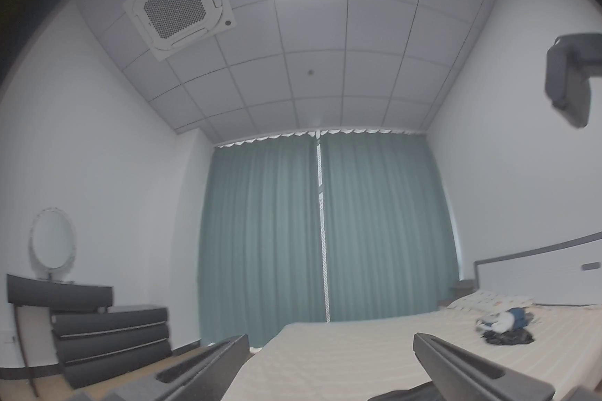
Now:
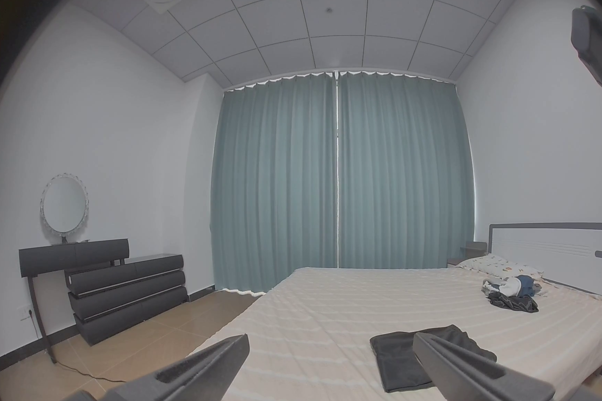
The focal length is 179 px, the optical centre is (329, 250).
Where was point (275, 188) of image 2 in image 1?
[262, 243]
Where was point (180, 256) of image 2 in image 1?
[165, 309]
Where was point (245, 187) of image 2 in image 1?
[233, 242]
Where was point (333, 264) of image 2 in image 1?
[323, 318]
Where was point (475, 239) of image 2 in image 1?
[462, 277]
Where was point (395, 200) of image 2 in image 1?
[379, 250]
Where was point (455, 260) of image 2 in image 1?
[445, 301]
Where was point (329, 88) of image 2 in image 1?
[312, 147]
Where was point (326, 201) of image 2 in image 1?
[313, 256]
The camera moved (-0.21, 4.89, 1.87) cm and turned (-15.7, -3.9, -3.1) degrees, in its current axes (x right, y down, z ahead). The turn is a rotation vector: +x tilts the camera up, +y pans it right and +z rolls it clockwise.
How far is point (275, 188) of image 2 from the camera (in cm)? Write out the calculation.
In image 1: (262, 243)
Lens distortion: small
With the camera's turn undone = (262, 243) rotated by (15.7, 3.9, 3.1) degrees = (274, 189)
Shift in x = 274 − 275 = -1 px, too small to triangulate
Estimated depth ≈ 197.8 cm
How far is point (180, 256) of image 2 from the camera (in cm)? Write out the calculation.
In image 1: (165, 309)
Lens distortion: too large to triangulate
Estimated depth ≈ 161.8 cm
